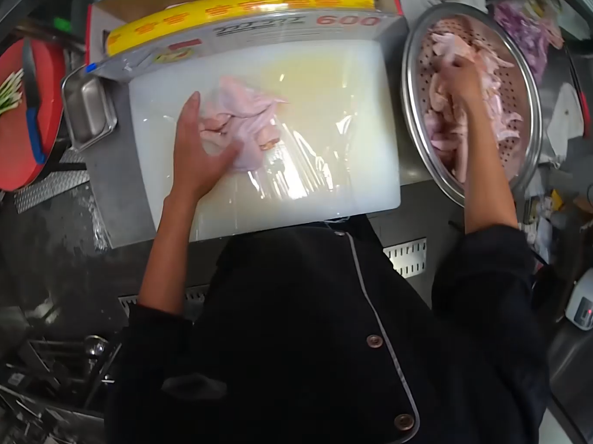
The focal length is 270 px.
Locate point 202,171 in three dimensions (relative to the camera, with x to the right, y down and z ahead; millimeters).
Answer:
(-138, -75, 371)

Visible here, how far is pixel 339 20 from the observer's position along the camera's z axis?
12.81 inches

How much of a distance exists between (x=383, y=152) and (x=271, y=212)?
0.246 meters

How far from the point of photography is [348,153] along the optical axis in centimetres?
47.2

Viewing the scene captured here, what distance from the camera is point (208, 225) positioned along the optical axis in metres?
0.496

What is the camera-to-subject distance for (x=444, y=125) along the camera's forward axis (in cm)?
45.2

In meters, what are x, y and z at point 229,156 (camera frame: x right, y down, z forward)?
(-0.100, -0.099, 0.384)

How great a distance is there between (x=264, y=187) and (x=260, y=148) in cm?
8.1

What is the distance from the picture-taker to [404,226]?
57.98 inches

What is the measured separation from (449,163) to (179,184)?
0.498m

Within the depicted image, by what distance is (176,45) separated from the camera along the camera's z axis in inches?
12.60

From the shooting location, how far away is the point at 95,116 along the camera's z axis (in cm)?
41.5

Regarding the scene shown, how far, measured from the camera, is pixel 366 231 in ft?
2.001

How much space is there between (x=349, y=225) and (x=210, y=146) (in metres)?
0.325

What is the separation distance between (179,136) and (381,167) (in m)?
0.366

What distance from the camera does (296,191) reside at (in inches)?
19.38

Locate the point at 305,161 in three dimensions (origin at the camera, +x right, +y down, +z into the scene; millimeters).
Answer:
(17, -109, 476)

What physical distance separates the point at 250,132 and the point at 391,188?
11.55 inches
